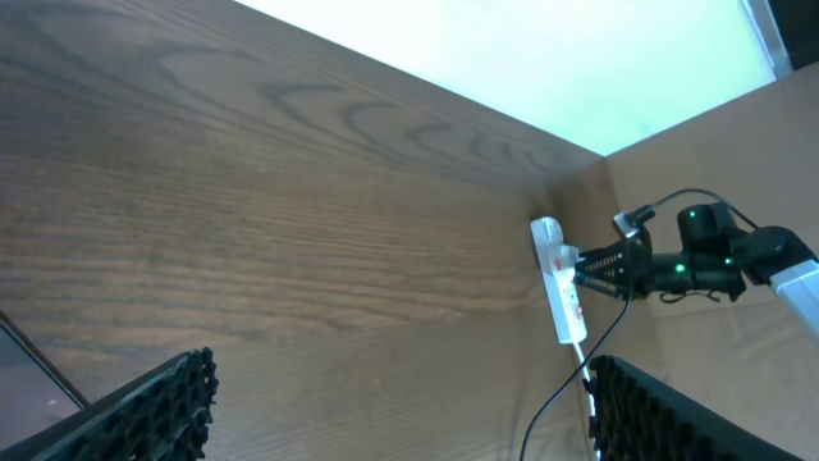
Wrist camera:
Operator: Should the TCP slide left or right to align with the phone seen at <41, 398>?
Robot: left
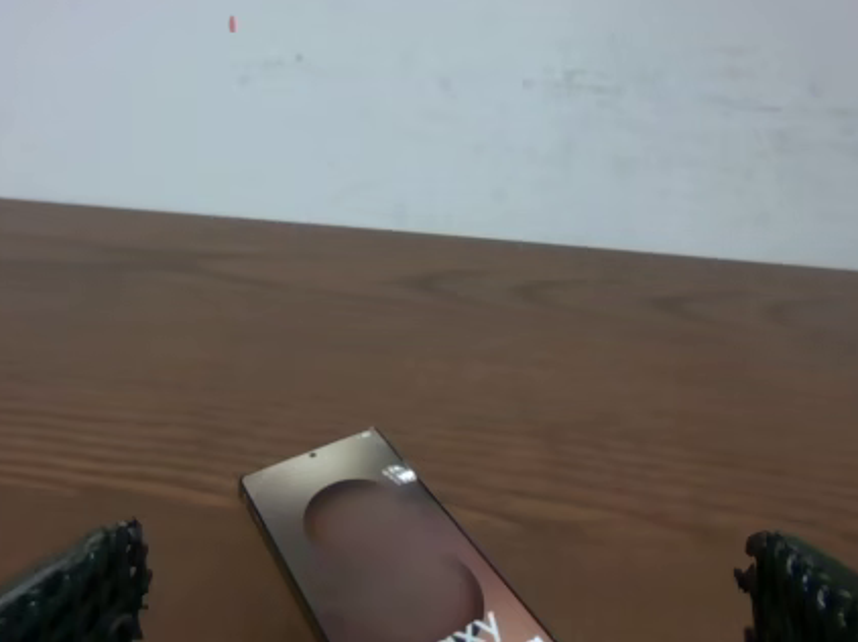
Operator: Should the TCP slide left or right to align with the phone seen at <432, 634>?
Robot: left
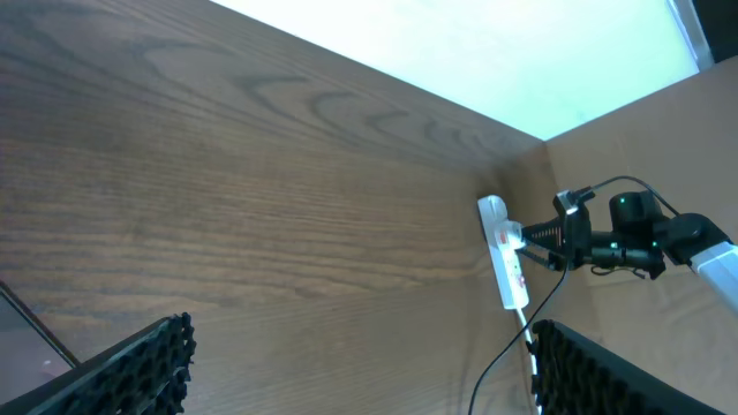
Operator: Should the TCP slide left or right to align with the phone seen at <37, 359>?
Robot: left
